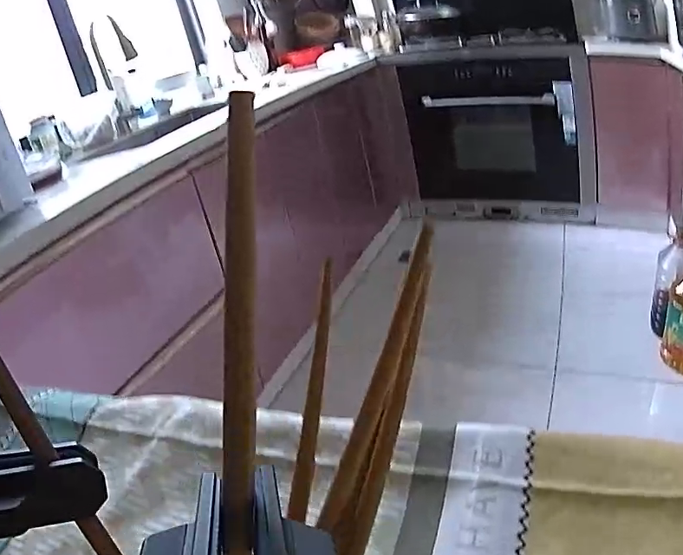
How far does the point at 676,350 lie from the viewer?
1.313m

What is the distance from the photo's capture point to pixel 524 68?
1949 millimetres

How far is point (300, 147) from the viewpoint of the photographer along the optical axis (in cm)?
162.2

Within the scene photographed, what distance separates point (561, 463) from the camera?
29.2 centimetres

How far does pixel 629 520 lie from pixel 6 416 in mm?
520

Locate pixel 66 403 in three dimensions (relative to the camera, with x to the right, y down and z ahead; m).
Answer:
(-0.244, 0.110, 0.419)

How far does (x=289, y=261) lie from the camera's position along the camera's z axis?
155.1 centimetres

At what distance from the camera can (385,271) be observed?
210.8 cm

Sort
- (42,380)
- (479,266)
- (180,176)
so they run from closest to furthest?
(42,380)
(180,176)
(479,266)

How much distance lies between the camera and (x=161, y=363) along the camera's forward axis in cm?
103.8

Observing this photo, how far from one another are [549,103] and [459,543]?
6.841 feet

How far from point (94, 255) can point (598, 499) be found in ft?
2.853

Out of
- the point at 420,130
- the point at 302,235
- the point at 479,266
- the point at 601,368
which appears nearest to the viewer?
the point at 601,368

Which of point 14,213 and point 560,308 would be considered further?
point 560,308

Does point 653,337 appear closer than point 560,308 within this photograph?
Yes

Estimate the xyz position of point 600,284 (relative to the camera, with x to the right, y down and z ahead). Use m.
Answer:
(0.949, -0.005, 1.780)

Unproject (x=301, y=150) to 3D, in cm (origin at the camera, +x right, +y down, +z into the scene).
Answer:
(-11.5, -39.8, 163.5)

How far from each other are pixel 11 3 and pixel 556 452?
1816mm

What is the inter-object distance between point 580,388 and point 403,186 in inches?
52.47

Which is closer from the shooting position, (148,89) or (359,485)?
(359,485)

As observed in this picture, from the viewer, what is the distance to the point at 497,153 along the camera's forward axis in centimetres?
219.9

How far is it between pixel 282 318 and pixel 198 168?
0.532m

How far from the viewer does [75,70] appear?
1559 millimetres
